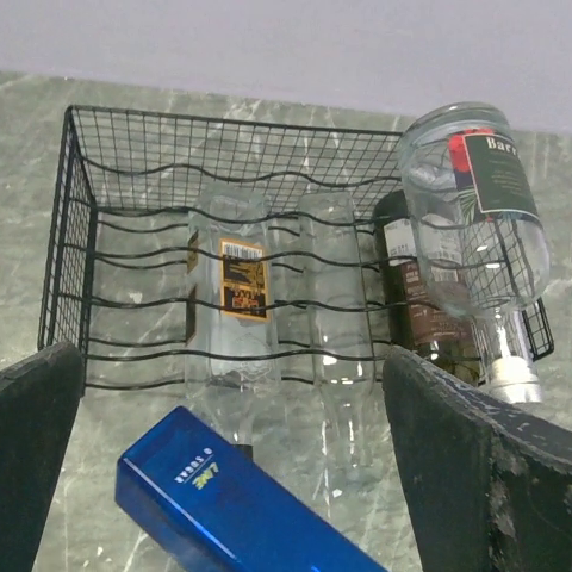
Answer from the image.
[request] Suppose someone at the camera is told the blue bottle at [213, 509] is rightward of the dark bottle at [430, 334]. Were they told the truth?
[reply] No.
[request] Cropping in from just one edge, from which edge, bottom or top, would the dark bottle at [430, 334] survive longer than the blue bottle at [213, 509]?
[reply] Bottom.
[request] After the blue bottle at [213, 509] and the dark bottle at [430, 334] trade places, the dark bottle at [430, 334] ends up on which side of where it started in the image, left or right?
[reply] Left.
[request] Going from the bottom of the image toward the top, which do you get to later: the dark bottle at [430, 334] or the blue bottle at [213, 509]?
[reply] The dark bottle.
